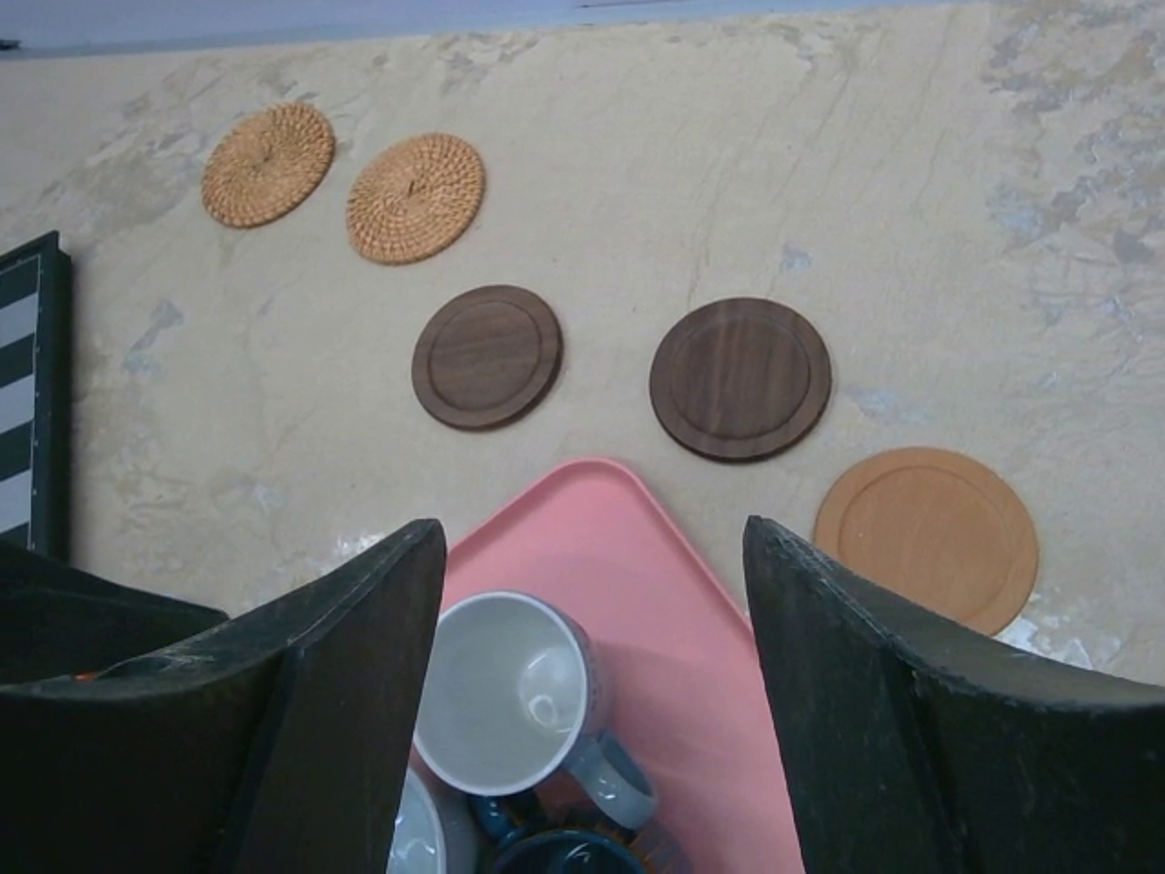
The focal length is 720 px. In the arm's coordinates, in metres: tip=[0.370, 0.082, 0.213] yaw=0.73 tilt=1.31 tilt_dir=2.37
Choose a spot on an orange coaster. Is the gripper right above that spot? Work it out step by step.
Orange coaster: at (925, 539)
Where the gripper would land: (710, 659)
Gap right in the image ≈ 0.098 m
Gap up in the image ≈ 0.045 m
Image right, in the arm's axes = (cos(yaw), sin(yaw)) = (cos(0.73), sin(0.73)) = (0.745, 0.667)
Image up, in the arm's axes = (-sin(yaw), cos(yaw)) = (-0.667, 0.745)
Move = gap right * image right + gap up * image up = 0.098 * (0.745, 0.667) + 0.045 * (-0.667, 0.745) = (0.043, 0.099) m
New position = tip + move = (0.370, 0.082) + (0.043, 0.099) = (0.413, 0.181) m
Distance to move = sqrt(0.043^2 + 0.099^2) = 0.108 m
Lined up (within 0.02 m)? 0.108 >= 0.02, so no
